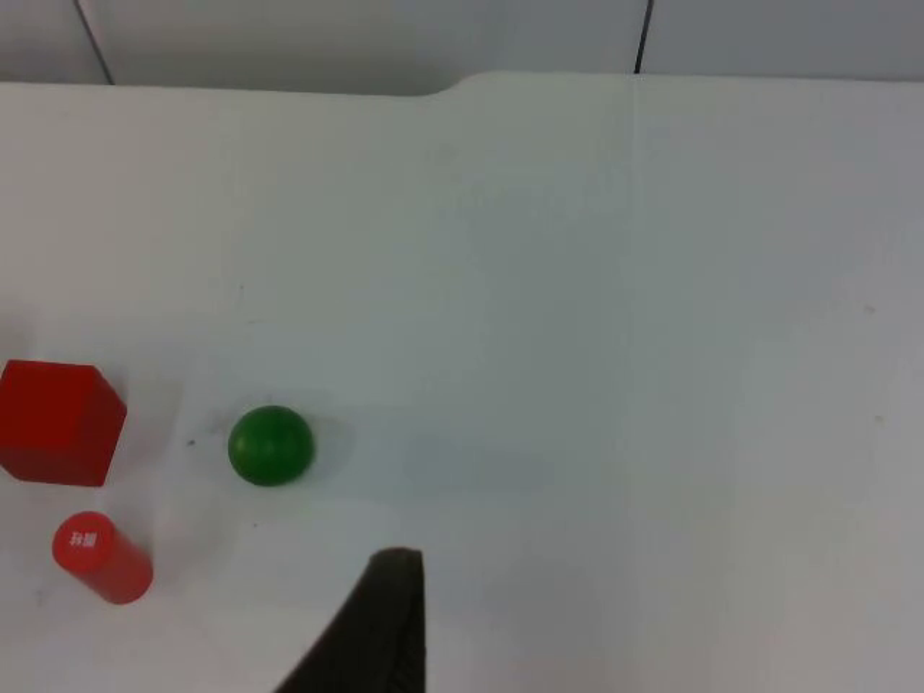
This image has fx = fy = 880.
To sit at the horizontal centre of the frame, the red cube at pixel (x=58, y=422) should move right.
The answer for where the red cylinder is vertically in the image relative to the small green ball is down.
camera-frame move from the red cylinder at pixel (x=101, y=558) to the red cube at pixel (x=58, y=422): 40 mm left, 59 mm up and 46 mm forward
With respect to the red cube at pixel (x=58, y=422), the small green ball is positioned to the right in the frame.
